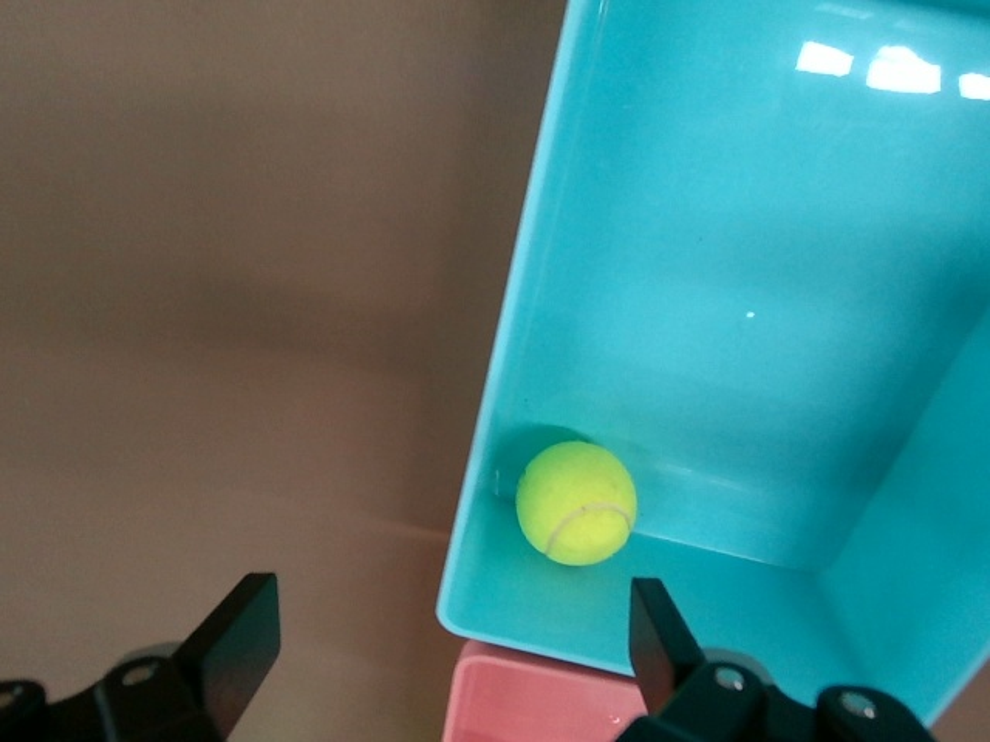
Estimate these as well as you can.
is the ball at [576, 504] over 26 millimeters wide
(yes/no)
yes
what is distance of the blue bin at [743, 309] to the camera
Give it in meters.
0.305 meters
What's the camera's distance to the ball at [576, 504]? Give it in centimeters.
29.9 centimeters
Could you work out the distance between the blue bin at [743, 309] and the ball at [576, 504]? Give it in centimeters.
13.1 centimeters
